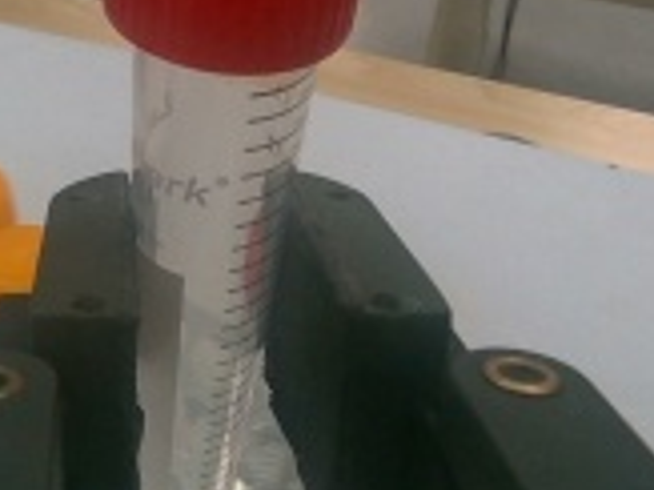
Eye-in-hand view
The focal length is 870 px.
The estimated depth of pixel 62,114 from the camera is 438mm.
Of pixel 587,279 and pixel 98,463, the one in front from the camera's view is pixel 98,463.
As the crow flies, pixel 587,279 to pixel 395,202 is 85mm.
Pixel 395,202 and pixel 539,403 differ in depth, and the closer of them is pixel 539,403.
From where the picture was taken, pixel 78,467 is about 77mm away.
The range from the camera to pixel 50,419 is 66mm.
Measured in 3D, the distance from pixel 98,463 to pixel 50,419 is 14mm.
